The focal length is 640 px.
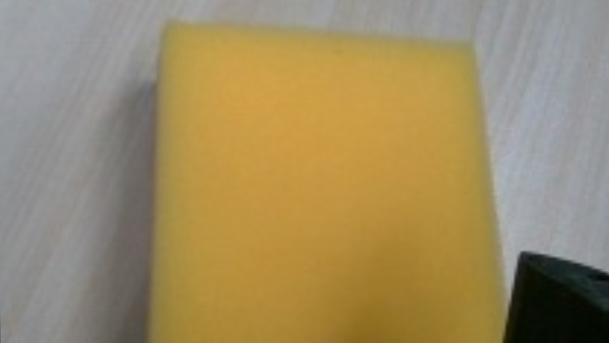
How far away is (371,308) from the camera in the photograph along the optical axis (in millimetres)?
124

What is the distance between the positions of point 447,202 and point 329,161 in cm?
2.6

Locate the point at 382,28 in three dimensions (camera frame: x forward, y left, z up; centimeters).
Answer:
(18.8, -2.0, 3.9)

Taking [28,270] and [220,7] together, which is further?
[220,7]

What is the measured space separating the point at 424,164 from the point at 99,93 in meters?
0.080

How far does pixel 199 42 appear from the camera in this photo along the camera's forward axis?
0.135 meters

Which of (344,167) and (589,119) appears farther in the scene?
(589,119)

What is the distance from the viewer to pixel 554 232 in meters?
0.179

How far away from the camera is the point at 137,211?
0.492ft

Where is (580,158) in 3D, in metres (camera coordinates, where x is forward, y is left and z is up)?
(0.190, -0.073, 0.003)

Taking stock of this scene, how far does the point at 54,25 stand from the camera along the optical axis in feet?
0.531

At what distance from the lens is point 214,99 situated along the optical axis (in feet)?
0.433

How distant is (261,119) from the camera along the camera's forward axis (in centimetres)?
13.3

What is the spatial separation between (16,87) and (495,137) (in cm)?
12.6

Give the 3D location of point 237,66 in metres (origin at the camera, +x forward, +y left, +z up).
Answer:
(0.136, 0.014, 0.022)

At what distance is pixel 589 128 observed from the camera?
19.4cm

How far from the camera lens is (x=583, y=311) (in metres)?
0.085

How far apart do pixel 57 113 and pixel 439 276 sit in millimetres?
96

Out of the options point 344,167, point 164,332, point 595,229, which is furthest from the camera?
point 595,229

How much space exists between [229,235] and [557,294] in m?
0.058

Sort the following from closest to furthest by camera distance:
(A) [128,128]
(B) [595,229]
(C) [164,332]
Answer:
(C) [164,332]
(A) [128,128]
(B) [595,229]

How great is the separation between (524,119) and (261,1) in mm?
79

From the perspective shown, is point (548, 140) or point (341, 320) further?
point (548, 140)
